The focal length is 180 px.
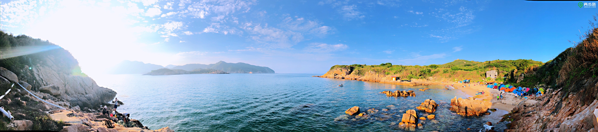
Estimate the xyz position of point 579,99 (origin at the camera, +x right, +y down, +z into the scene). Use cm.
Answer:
(1355, 163, 859)

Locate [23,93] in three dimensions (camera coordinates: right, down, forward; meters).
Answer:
(-21.09, 2.09, 13.62)

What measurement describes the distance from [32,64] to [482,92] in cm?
6724

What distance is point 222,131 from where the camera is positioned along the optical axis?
55.5 ft

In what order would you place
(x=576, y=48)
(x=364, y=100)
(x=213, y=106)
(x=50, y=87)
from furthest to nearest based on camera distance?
(x=364, y=100)
(x=213, y=106)
(x=50, y=87)
(x=576, y=48)

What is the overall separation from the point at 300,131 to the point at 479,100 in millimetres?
22209

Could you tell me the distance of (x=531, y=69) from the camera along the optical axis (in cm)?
3844

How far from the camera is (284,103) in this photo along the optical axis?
30.4m

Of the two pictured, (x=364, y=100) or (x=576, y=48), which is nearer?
(x=576, y=48)

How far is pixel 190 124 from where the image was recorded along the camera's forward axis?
733 inches

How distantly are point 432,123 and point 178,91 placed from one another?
53.0 metres

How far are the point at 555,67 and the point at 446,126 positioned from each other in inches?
907

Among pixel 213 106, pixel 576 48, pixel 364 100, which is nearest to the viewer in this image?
pixel 576 48

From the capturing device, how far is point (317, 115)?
74.5 feet

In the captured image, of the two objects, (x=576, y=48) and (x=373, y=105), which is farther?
(x=373, y=105)

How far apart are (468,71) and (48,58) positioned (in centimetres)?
11323

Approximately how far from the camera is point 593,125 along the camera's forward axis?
610 cm

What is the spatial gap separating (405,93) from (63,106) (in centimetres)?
4855

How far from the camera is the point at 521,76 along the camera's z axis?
40875mm

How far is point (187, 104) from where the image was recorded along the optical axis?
28.6 meters

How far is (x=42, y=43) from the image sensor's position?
909 inches

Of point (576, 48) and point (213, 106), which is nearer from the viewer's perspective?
point (576, 48)

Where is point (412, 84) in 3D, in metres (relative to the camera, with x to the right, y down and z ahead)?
(44.80, 7.39, 70.00)
